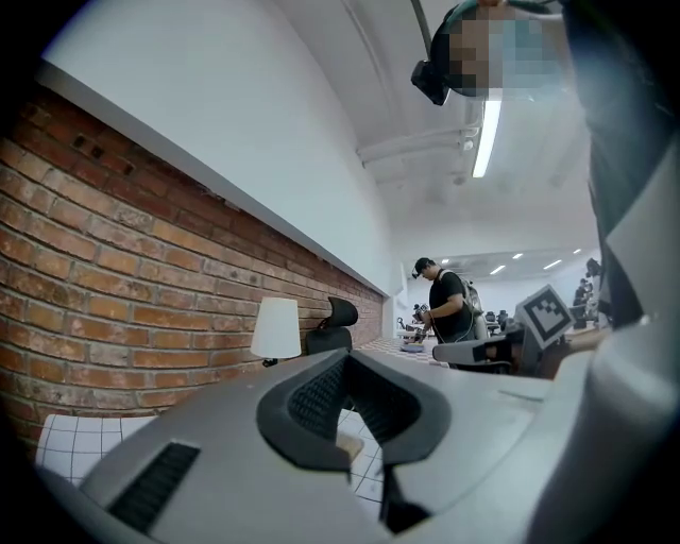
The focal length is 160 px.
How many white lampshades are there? There is one white lampshade.
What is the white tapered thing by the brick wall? It is a lampshade, apparently on a lamp.
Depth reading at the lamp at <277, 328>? roughly 16.8 inches
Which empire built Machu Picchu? The Inca Empire built Machu Picchu.
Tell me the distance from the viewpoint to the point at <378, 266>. roughly 77.1 inches
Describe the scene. A gripper with dark textured jaws is seen up close over a surface with a white grid-patterned covering. A brick wall runs along the left, with a lamp and a black chair beside it. Farther back, a person in a black T-shirt and cap stands working at a table in a bright white room.
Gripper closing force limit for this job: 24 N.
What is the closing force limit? The closing force limit is 24 N.
